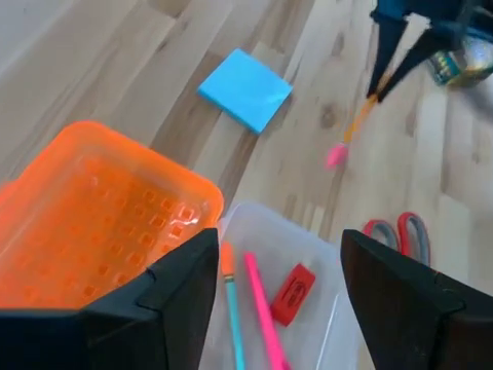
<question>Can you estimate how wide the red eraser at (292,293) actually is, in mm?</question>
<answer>22 millimeters</answer>
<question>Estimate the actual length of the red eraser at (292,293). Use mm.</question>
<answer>50 millimeters</answer>
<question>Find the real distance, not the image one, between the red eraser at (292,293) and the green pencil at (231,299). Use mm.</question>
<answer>51 millimeters</answer>
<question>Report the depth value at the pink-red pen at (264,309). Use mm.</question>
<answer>268 millimeters</answer>
